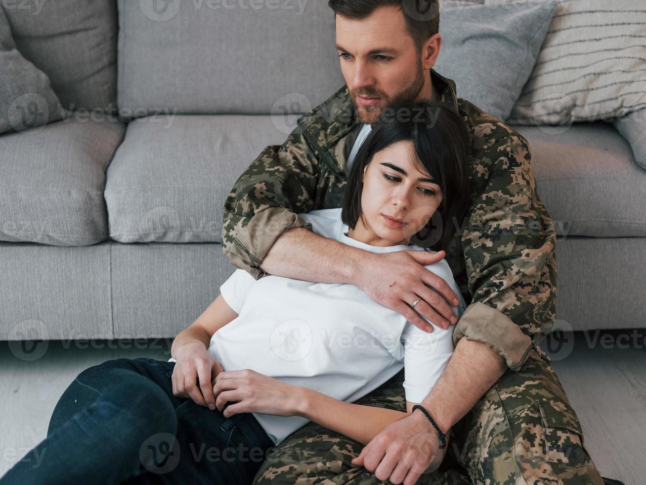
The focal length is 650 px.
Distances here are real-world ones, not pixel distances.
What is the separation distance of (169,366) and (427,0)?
0.90 metres

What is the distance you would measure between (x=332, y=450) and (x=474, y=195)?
559mm

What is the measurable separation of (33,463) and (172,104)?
4.79 ft

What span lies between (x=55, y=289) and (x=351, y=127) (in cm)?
87

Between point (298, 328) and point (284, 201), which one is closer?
point (298, 328)

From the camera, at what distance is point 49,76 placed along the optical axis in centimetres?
214

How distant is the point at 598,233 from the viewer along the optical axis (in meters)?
1.72

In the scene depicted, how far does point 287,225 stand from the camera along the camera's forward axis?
1300mm

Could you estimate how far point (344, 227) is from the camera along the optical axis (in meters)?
1.36

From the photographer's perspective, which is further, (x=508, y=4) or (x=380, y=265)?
(x=508, y=4)

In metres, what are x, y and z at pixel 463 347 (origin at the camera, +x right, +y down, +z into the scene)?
(0.24, 0.18, 1.11)

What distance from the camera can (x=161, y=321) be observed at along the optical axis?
5.69ft

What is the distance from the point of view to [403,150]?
47.2 inches

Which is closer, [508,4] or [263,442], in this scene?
[263,442]

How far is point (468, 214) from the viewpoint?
1.27 meters

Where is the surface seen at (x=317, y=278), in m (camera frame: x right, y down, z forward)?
(-0.01, 0.07, 1.23)

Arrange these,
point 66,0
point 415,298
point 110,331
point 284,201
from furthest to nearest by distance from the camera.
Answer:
1. point 66,0
2. point 110,331
3. point 284,201
4. point 415,298

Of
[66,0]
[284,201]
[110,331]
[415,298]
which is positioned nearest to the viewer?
[415,298]

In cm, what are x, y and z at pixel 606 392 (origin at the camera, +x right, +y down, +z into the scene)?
(76, 40, 175)

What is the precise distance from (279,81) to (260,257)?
40.9 inches

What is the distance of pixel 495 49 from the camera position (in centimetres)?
192

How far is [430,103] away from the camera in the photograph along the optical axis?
50.0 inches

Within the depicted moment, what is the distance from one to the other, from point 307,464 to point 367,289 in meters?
0.32
